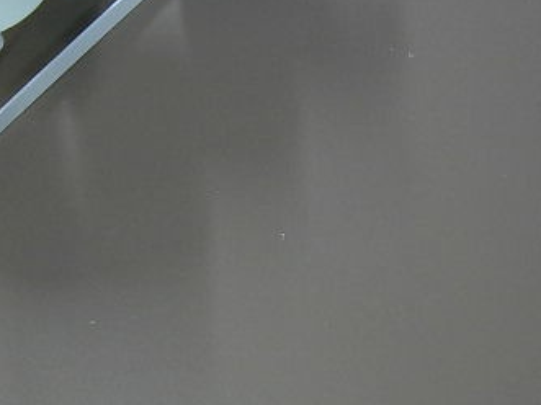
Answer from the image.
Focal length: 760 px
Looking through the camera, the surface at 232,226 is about 38.3 centimetres away.
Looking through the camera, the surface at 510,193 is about 36.5 centimetres away.
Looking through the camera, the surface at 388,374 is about 36.2 centimetres away.
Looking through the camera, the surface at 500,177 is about 36.6 centimetres away.
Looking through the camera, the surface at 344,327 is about 36.8 centimetres away.
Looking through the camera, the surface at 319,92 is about 38.6 centimetres away.
